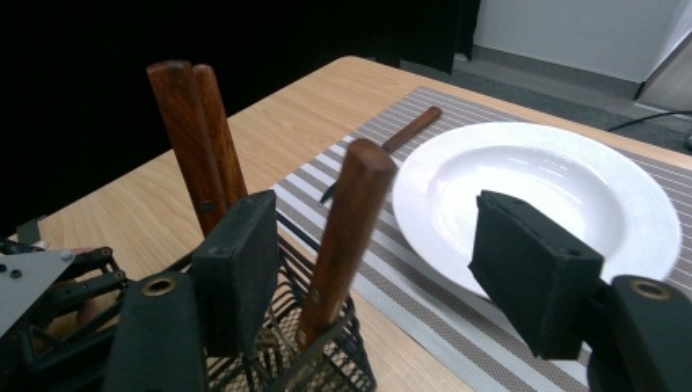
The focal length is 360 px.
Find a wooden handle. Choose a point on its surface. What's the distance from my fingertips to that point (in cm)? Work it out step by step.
Where the fingertips would meet: at (373, 216), depth: about 11.2 cm
Wooden handle: at (346, 237), depth: about 10.9 cm
Ahead = object depth - fingertip depth = 10.9 - 11.2 = -0.3 cm
Right of the fingertips: about -0.8 cm
Down from the fingertips: about 0.6 cm
Total distance = sqrt(ahead^2 + right^2 + down^2) = sqrt((-0.3)^2 + (-0.8)^2 + 0.6^2) = 1.0 cm
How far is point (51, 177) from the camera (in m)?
1.017
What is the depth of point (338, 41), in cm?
152.7
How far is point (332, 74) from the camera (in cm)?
58.6
